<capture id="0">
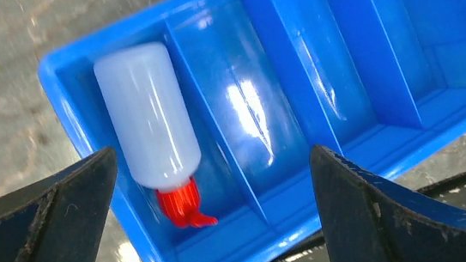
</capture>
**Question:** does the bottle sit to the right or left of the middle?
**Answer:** Left.

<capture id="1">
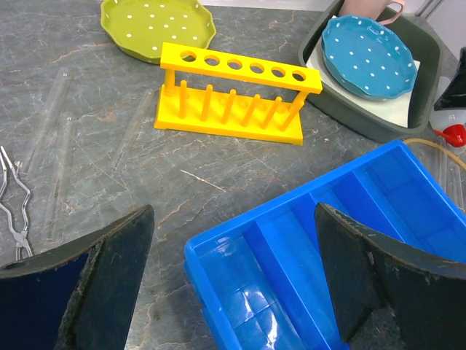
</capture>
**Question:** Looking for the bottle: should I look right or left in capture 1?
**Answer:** Right.

